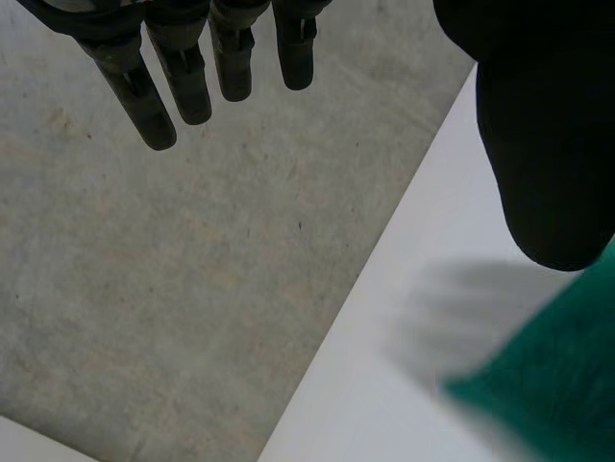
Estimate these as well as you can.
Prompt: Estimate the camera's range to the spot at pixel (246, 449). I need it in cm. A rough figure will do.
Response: That's 47 cm.

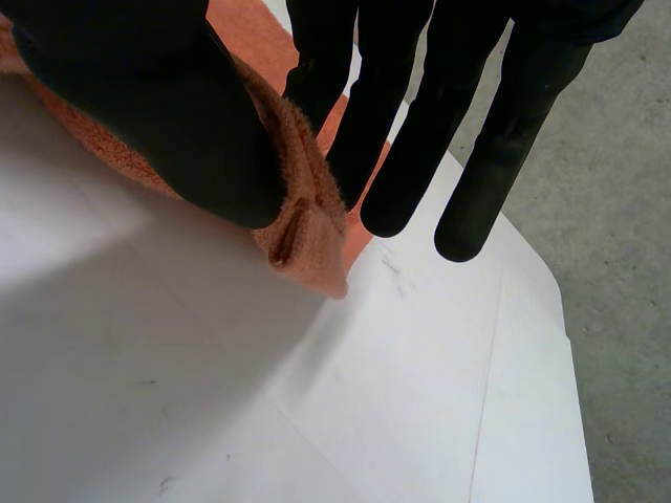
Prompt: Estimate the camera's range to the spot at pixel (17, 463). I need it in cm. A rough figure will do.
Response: That's 12 cm.

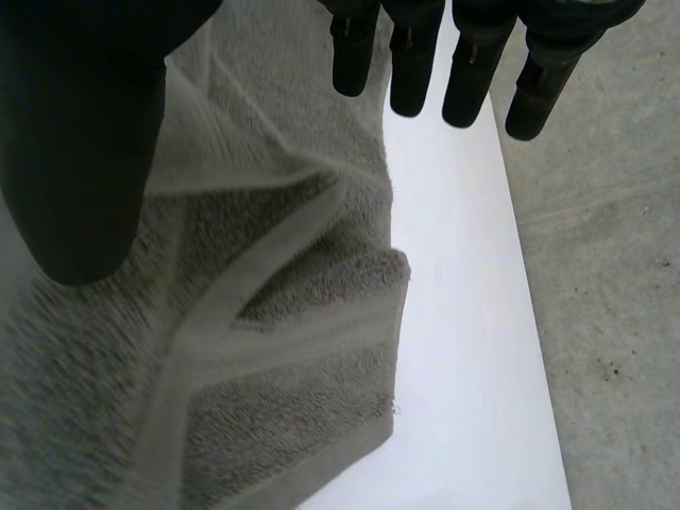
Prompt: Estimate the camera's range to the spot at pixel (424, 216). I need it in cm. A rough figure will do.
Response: That's 38 cm.

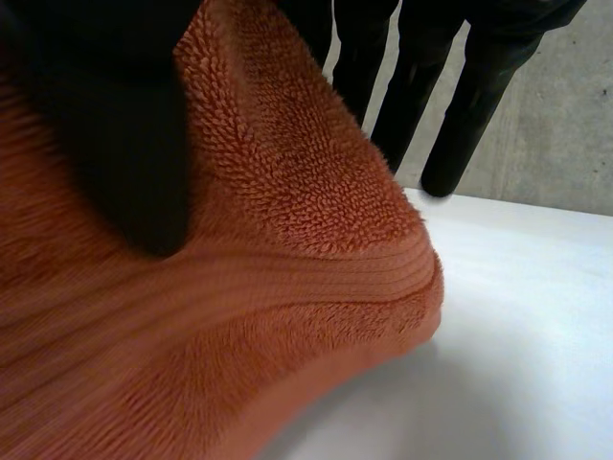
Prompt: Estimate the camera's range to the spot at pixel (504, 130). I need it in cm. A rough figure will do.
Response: That's 54 cm.

